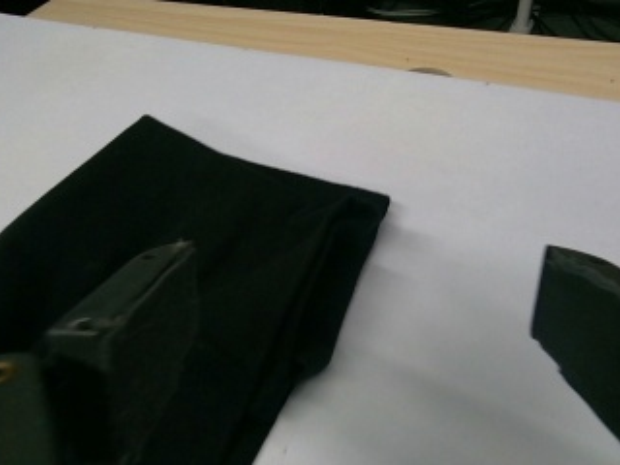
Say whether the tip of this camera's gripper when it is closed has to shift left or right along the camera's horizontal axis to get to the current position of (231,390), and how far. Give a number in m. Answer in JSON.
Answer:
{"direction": "left", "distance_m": 0.045}

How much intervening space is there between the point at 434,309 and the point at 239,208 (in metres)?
0.113

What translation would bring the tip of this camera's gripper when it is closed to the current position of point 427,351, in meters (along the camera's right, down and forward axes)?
(0.036, 0.043, 0.061)

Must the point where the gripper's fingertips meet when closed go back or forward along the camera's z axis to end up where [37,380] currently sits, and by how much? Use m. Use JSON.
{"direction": "back", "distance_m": 0.056}

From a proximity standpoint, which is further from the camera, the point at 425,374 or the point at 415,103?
the point at 415,103

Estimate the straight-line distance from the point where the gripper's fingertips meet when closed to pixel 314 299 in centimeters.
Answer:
8.0

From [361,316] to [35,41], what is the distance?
479 mm

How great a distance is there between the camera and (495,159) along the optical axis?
227 millimetres

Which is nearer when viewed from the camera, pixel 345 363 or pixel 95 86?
pixel 345 363

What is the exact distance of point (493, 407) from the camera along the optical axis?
0.155 meters

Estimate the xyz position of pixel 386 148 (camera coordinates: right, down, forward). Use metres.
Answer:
(0.046, -0.050, 0.250)

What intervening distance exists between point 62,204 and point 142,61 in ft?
0.617

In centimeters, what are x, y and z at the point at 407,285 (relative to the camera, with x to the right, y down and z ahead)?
(4.5, 2.5, 19.3)

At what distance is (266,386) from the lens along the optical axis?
17.2cm

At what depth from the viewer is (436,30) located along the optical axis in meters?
0.355

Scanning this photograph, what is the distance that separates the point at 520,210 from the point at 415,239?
5.4cm

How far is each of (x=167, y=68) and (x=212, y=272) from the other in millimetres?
233

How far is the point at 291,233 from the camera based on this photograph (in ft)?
0.675

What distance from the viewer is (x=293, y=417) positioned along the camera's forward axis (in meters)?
0.169

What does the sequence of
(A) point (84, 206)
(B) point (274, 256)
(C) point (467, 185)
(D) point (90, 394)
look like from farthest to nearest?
1. (A) point (84, 206)
2. (C) point (467, 185)
3. (B) point (274, 256)
4. (D) point (90, 394)

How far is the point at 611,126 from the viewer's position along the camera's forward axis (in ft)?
0.737

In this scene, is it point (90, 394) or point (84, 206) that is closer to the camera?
point (90, 394)

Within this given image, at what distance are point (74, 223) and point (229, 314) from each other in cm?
11.8

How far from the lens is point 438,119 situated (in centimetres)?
25.6

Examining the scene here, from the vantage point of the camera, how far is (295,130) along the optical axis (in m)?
0.277

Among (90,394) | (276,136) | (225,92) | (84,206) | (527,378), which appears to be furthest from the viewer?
(225,92)

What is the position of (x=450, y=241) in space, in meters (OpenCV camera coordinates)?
(0.068, 0.004, 0.202)
